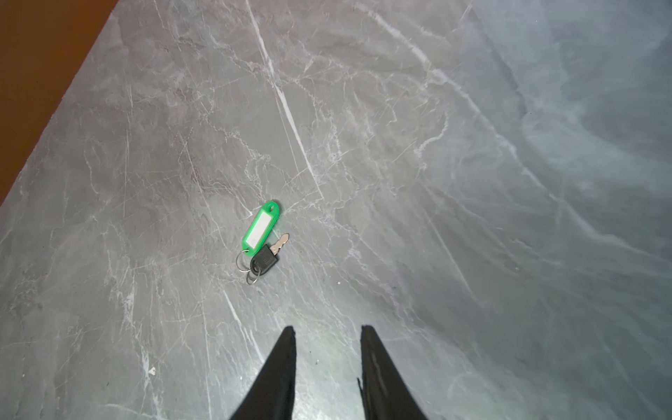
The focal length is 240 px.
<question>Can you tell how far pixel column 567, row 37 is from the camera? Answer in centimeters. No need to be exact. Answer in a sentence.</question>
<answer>Seen from the camera, pixel column 567, row 37 lies at a depth of 17 centimeters.</answer>
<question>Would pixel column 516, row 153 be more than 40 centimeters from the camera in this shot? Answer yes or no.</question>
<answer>No</answer>
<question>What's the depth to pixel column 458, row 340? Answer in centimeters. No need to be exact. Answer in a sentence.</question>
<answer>From where the picture was taken, pixel column 458, row 340 is about 15 centimeters away.</answer>
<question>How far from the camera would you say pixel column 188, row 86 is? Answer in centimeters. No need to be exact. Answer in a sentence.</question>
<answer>Pixel column 188, row 86 is at a depth of 30 centimeters.</answer>
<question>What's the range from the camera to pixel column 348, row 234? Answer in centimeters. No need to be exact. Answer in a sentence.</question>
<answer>From where the picture was taken, pixel column 348, row 234 is about 19 centimeters away.</answer>
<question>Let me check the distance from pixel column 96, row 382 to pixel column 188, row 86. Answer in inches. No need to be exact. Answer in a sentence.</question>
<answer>Pixel column 96, row 382 and pixel column 188, row 86 are 12 inches apart.</answer>
